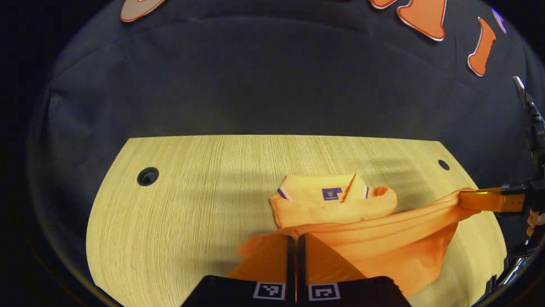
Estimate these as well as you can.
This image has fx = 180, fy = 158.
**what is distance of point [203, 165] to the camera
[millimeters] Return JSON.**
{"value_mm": 378}

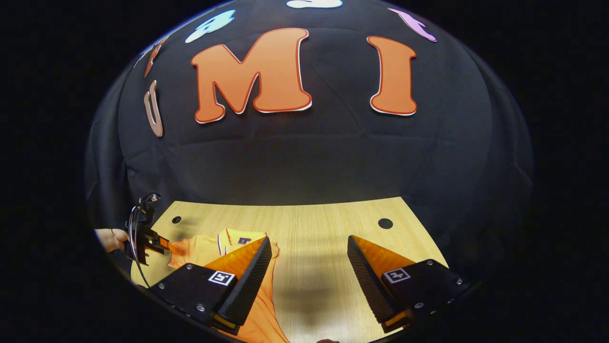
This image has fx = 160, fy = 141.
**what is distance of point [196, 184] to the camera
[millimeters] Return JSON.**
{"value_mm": 548}

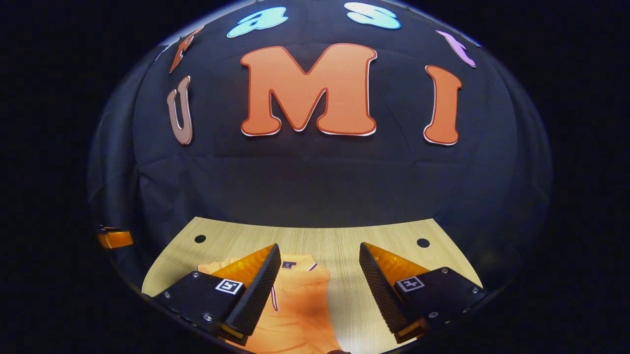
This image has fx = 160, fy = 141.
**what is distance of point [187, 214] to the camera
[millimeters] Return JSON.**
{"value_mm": 606}

